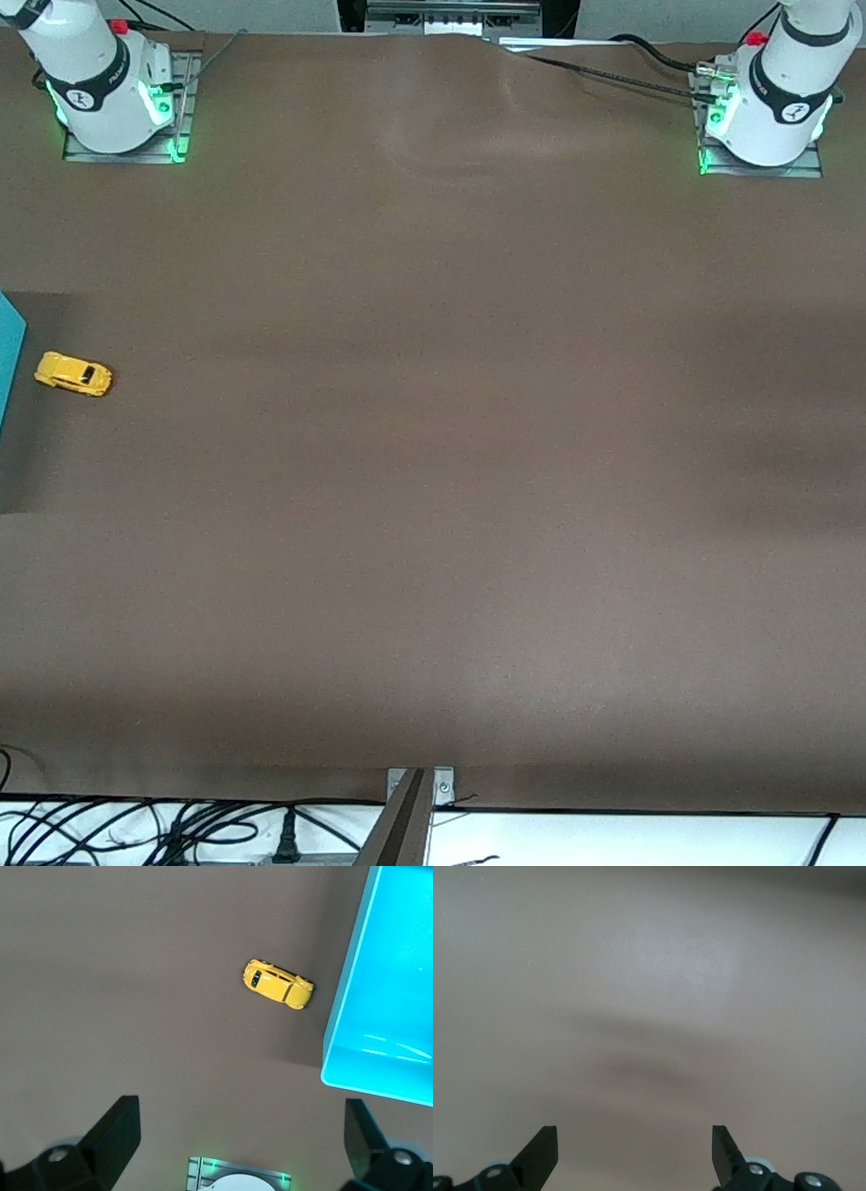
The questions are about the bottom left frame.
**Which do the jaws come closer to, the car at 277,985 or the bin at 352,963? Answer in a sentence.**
The bin is the closer one.

